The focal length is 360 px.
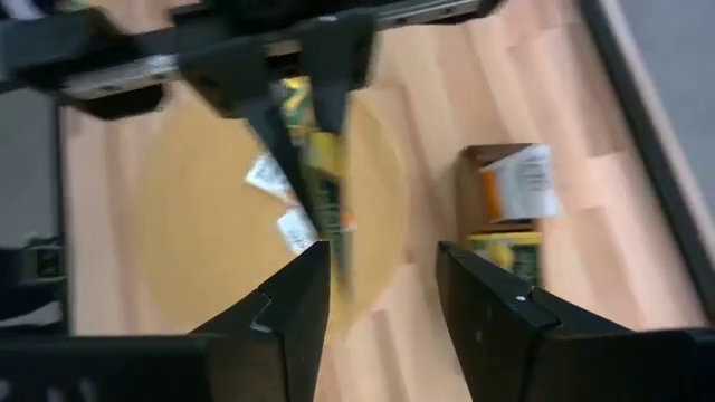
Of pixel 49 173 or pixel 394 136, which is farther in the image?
pixel 49 173

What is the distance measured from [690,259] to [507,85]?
0.267 meters

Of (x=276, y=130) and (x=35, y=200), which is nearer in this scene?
(x=276, y=130)

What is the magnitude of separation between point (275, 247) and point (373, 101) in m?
0.221

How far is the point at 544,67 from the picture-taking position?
0.441 m

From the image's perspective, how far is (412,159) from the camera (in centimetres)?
44.5

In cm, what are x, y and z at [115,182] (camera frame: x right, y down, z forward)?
(-32.9, -2.4, 49.9)

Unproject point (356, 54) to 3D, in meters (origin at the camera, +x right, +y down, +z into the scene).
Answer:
(0.001, -0.054, 0.134)

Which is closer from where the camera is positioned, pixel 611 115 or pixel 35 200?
pixel 611 115

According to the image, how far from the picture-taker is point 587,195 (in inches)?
16.05

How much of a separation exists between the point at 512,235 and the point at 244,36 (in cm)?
32.9

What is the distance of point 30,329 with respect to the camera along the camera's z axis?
47.6 cm

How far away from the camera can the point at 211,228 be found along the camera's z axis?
46.4cm

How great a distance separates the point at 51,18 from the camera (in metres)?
0.119

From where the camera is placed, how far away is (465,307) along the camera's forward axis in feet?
0.285

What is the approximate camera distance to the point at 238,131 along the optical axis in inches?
19.03

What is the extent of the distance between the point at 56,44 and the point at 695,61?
58.0 cm

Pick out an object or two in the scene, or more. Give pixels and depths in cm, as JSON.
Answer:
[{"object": "white-and-orange sachet", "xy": [516, 183], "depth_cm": 37.6}]
